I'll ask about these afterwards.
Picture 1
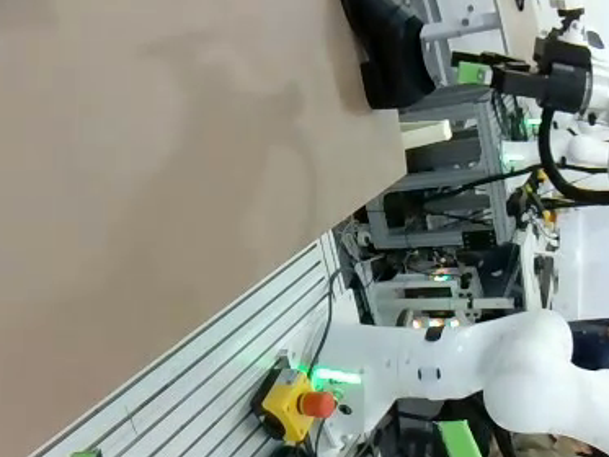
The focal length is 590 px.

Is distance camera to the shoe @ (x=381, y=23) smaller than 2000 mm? Yes
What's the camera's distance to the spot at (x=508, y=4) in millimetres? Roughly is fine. 2383 mm
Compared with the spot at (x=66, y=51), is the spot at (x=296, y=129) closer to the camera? No
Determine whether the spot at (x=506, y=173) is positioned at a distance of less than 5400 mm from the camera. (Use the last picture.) Yes
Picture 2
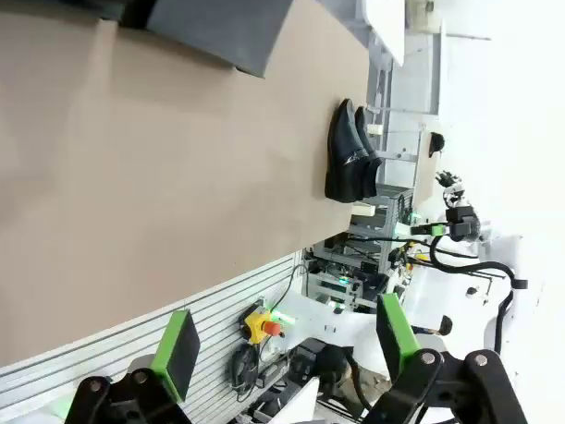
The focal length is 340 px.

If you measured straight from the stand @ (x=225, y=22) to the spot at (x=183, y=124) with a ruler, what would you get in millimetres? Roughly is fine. 148 mm
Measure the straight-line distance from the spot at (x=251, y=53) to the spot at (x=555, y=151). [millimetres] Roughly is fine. 4120 mm
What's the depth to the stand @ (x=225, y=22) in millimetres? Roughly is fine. 362 mm
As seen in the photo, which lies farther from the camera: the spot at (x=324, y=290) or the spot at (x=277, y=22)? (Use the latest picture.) The spot at (x=324, y=290)
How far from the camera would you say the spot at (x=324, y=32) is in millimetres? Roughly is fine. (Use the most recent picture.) 716 mm
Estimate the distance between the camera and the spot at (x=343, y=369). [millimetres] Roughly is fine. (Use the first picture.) 904 mm
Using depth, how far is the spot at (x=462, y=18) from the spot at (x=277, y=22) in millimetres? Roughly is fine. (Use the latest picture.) 4420 mm
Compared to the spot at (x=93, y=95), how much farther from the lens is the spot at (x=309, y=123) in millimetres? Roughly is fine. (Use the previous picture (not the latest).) 289 mm
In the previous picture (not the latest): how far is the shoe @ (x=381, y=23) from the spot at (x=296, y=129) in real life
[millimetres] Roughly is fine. 249 mm
